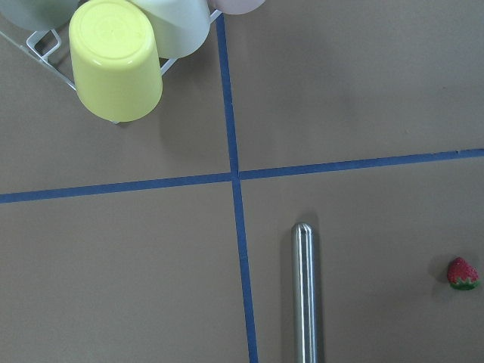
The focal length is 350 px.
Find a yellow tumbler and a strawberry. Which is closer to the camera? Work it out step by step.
Yellow tumbler: at (111, 37), depth ≈ 24.4 cm
Strawberry: at (463, 276), depth ≈ 38.6 cm
Comparison: 24.4 < 38.6
Answer: yellow tumbler
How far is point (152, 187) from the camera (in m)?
0.40
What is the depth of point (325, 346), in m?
0.40
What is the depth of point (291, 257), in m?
0.40
